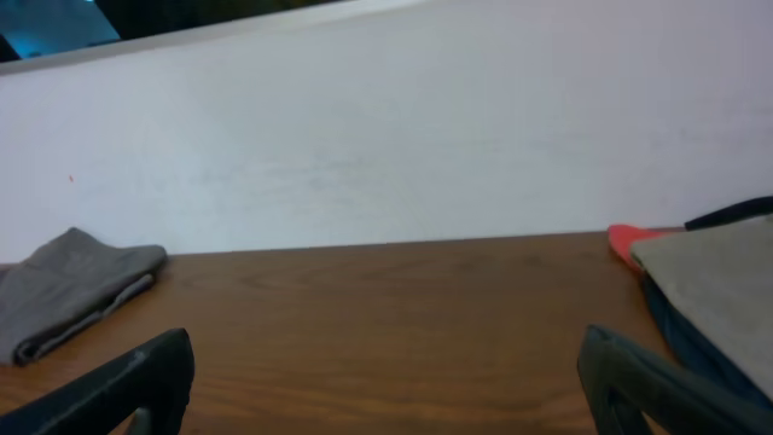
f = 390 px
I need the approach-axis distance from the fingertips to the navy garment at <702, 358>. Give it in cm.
18.2
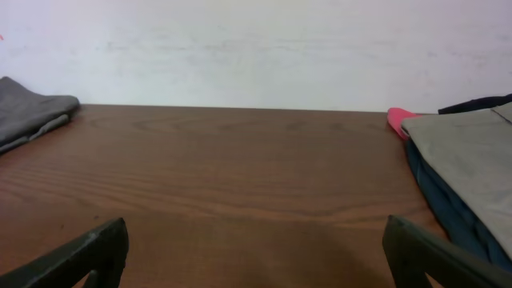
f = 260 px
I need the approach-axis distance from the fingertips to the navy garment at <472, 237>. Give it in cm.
14.5
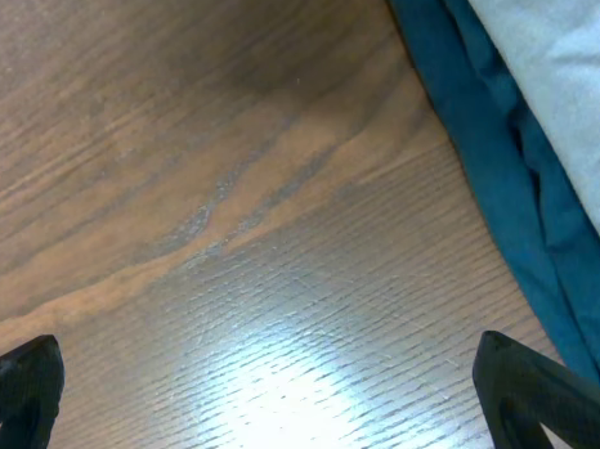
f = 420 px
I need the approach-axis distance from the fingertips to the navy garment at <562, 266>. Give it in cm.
9.4
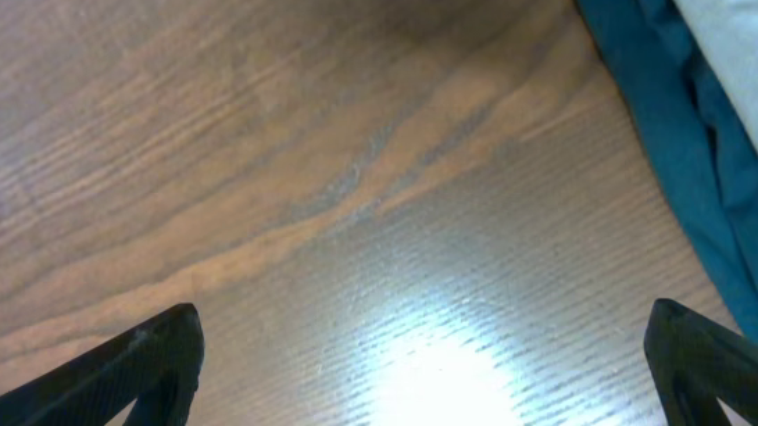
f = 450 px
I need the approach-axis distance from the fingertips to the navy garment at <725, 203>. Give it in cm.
10.0
